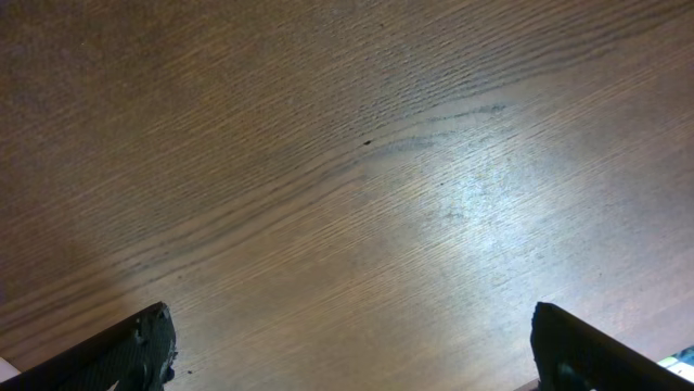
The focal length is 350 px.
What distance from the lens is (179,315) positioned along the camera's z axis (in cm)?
23.3

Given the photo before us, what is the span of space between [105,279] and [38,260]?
3.5cm

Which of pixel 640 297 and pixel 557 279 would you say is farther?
pixel 640 297

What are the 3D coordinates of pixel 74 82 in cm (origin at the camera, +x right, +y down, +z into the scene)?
(-12.8, -5.3, 16.5)

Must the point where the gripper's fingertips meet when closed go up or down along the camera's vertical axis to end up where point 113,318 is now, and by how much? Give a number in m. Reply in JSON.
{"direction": "down", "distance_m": 0.045}

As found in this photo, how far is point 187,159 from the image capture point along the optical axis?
192 millimetres

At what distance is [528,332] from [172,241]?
312 millimetres

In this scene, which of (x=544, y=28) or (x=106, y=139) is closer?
(x=106, y=139)

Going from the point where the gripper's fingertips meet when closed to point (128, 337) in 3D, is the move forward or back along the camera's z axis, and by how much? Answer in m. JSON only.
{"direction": "back", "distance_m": 0.019}

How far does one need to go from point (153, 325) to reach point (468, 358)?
1.018ft

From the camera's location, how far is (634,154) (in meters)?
0.259

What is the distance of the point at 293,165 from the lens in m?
0.206

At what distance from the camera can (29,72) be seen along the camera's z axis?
0.525ft

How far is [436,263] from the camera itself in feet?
0.861

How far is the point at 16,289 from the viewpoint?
20.2 centimetres

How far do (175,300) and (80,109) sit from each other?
0.414 feet

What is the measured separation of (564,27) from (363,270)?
0.197m

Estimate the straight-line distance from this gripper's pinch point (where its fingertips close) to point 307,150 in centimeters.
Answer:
12.7

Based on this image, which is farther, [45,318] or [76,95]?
[45,318]

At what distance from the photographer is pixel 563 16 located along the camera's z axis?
20.3cm

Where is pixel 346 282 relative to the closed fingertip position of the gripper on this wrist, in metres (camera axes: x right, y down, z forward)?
(0.002, 0.029, 0.158)

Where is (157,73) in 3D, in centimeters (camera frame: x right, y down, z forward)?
(-9.1, -5.9, 17.1)

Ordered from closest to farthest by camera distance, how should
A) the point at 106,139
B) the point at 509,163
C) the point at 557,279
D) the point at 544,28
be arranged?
the point at 106,139 < the point at 544,28 < the point at 509,163 < the point at 557,279

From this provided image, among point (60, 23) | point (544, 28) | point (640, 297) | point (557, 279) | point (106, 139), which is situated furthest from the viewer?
point (640, 297)

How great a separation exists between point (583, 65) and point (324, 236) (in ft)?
0.645

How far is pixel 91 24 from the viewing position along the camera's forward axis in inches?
6.19

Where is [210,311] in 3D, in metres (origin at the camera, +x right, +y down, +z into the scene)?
(-0.090, 0.079, 0.238)
